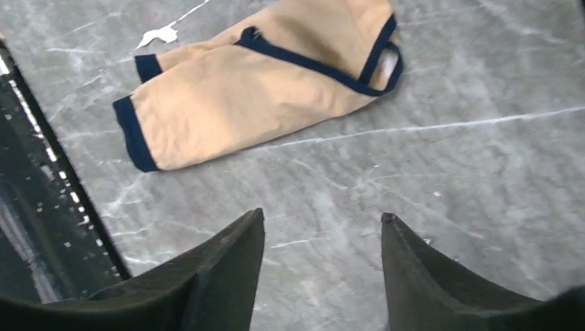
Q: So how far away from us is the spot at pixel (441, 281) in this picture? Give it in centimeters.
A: about 8.0 centimeters
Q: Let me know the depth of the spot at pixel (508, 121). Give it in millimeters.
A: about 268 millimeters
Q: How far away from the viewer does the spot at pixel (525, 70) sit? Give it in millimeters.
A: about 263 millimeters
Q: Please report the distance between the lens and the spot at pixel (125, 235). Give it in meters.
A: about 0.348 meters
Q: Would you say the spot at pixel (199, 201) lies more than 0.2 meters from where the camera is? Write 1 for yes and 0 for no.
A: 1
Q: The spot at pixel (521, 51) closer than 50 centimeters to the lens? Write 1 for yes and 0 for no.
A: 1
